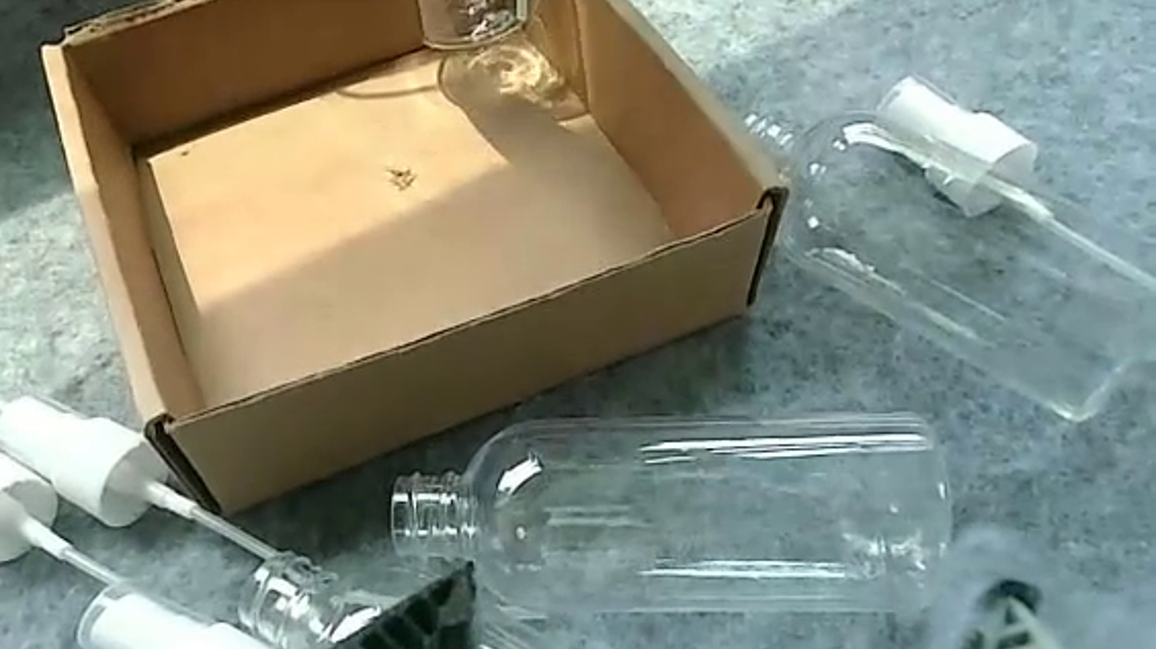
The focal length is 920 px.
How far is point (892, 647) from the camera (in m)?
0.201
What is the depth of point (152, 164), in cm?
29.7
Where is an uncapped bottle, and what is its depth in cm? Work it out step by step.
Location: (706, 512)
Edges: (390, 512), (950, 512)
Apparent size = 950 − 390 = 560 px
True size ≈ 13.1 cm
Depth = focal length × true size / apparent size = 920 × 13.1 / 560 = 21.5 cm
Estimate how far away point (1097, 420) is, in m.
0.225
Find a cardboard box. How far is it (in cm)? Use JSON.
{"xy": [462, 371], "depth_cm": 21.5}
